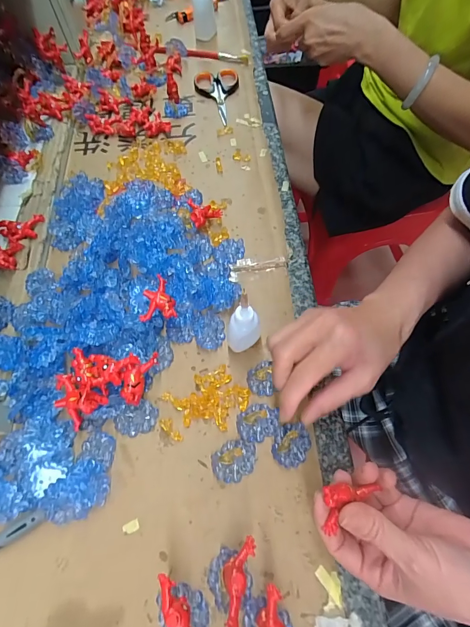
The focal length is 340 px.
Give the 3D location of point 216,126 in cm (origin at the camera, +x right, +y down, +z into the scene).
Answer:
(-2.5, -26.8, 49.5)

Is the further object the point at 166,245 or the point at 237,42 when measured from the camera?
the point at 237,42

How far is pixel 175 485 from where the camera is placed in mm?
290

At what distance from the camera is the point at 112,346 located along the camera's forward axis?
0.33 meters

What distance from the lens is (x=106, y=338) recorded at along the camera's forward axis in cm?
33.0

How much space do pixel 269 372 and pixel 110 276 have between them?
0.624 feet

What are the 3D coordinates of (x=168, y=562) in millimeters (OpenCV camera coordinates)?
(-51, 190, 264)

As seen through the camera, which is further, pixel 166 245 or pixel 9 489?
pixel 166 245

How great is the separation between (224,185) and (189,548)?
15.29 inches

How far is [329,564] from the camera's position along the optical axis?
26.0 centimetres

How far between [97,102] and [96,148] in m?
0.09

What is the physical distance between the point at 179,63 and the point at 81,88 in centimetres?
15.9

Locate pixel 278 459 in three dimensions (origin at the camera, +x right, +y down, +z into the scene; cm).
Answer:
(3.7, 12.3, 29.0)

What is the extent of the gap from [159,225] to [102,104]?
268 mm

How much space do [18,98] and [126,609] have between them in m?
0.59

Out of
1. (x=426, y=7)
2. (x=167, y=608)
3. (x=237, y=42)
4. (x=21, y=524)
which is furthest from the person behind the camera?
(x=237, y=42)

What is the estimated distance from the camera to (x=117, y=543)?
0.894 ft

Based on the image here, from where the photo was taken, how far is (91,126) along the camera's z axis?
1.624ft

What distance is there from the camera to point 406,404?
39.4 cm

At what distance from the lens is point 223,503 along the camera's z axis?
11.09 inches

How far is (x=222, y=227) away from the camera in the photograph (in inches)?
16.13

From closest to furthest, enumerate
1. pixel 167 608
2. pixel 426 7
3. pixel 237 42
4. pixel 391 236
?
pixel 167 608
pixel 426 7
pixel 237 42
pixel 391 236

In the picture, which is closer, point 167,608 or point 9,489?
point 167,608
